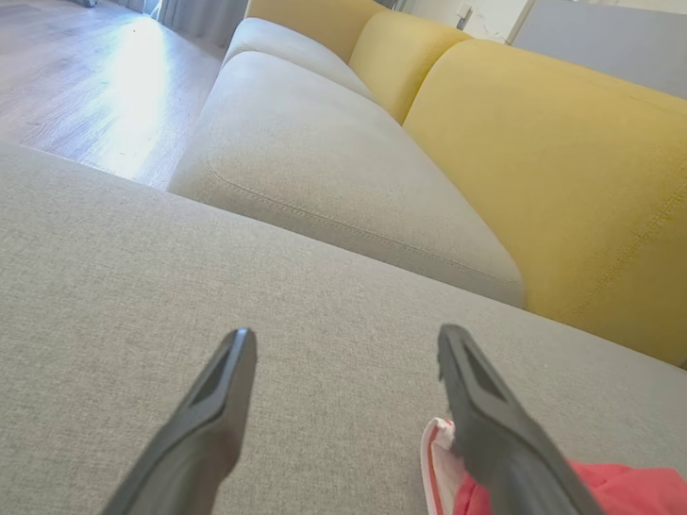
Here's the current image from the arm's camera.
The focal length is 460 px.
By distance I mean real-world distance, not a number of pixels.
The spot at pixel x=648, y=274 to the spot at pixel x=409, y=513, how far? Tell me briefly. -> My estimate is 647 mm.
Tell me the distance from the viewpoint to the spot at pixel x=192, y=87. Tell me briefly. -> Approximately 2232 mm.
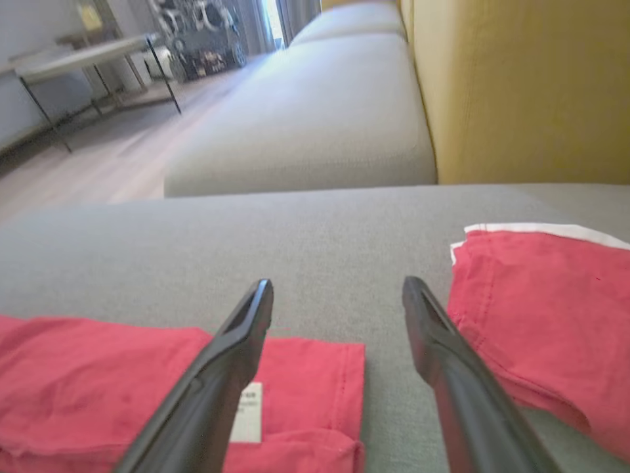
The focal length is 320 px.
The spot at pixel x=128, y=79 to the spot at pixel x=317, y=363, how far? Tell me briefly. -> My estimate is 3538 mm.
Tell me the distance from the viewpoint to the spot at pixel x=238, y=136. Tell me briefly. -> Approximately 707 mm.
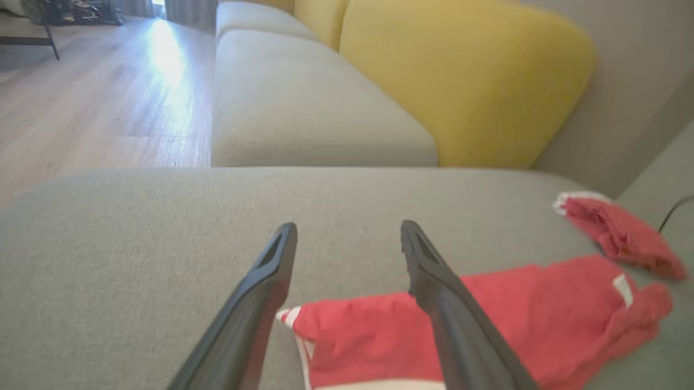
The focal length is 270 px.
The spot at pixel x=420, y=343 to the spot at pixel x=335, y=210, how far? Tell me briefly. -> My estimate is 188 mm.
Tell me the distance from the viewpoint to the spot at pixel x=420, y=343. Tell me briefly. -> Approximately 212 mm.
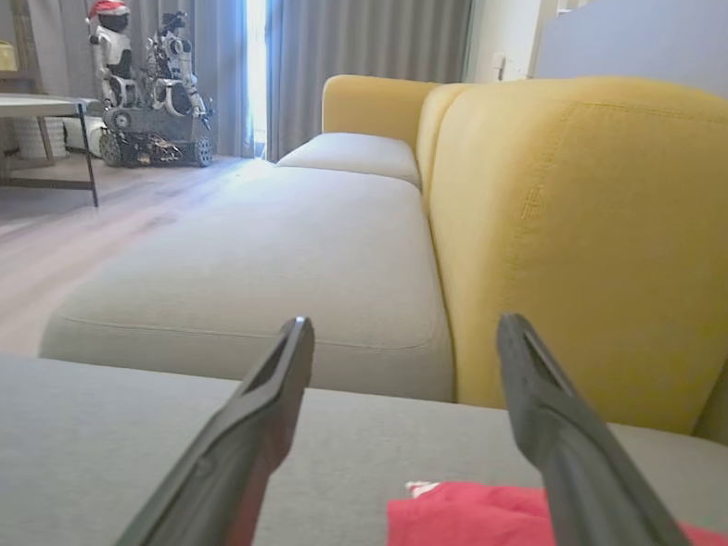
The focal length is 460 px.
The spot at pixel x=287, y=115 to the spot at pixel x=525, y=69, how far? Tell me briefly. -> My estimate is 2351 mm.
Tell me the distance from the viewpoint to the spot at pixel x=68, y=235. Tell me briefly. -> Approximately 1875 mm.
